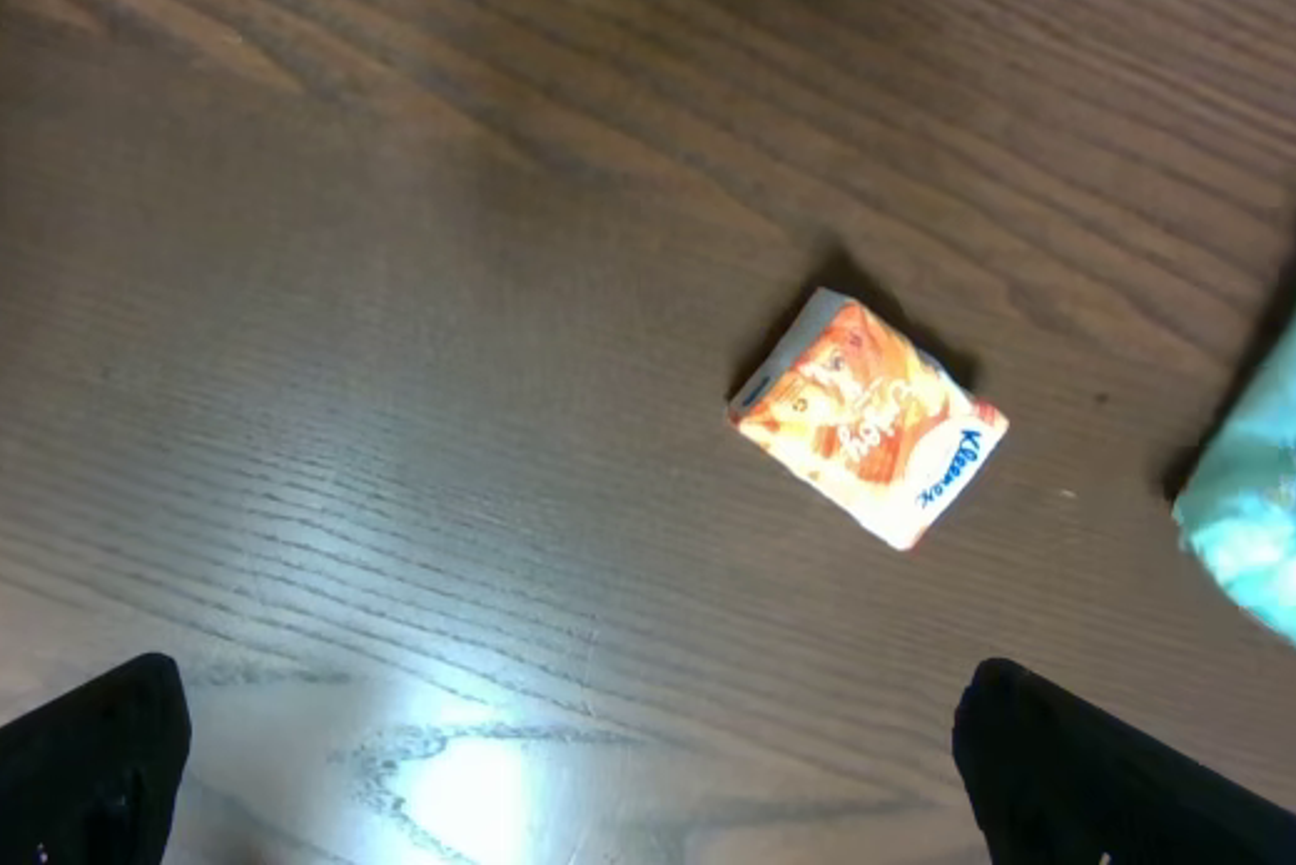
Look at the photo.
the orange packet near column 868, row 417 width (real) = 5 cm
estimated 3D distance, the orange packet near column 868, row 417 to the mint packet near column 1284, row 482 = 16 cm
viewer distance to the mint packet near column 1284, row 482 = 28 cm
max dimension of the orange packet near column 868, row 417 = 7 cm
